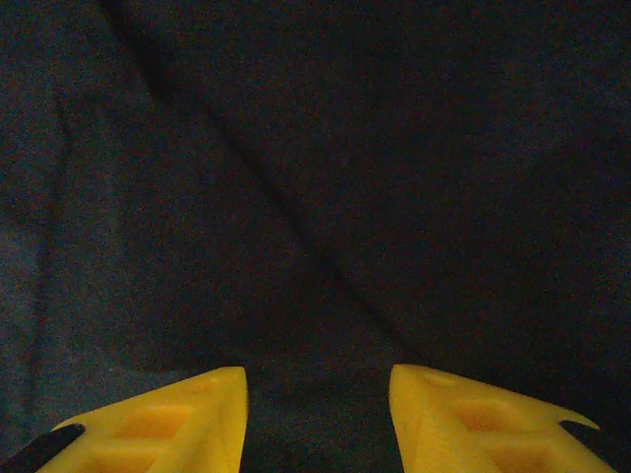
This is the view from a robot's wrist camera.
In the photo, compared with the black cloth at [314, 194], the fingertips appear lower.
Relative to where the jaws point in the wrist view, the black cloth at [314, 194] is 4cm up.
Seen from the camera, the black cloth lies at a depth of 9cm.
